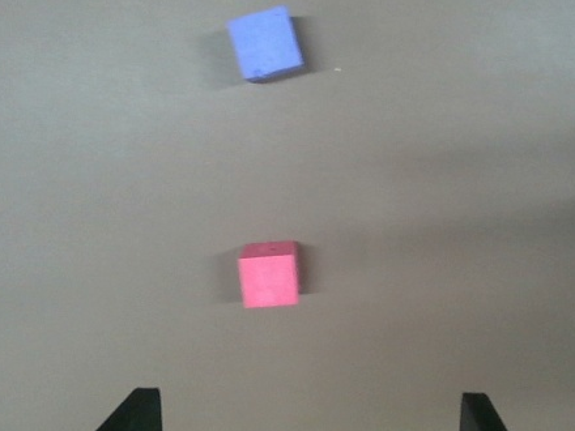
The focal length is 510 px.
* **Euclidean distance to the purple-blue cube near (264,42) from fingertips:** 17.1 inches
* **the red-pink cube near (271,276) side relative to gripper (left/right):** Left
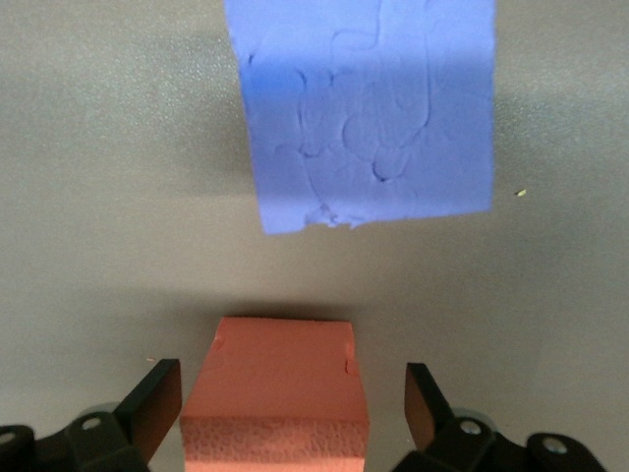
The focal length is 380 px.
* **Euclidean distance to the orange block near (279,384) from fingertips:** 1.3 inches
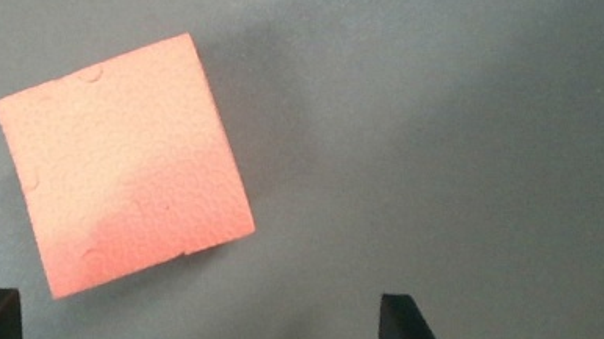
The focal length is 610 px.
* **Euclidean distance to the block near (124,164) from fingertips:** 1.9 inches
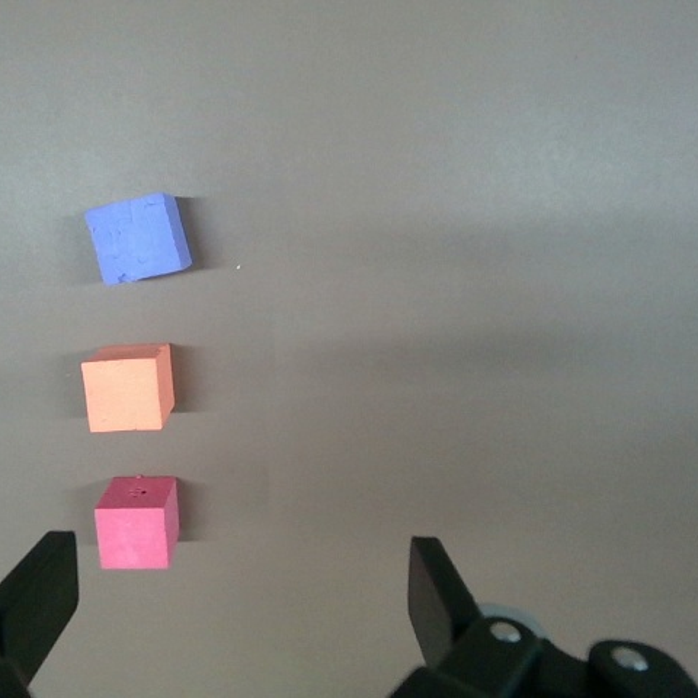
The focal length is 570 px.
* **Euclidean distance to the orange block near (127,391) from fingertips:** 12.1 inches
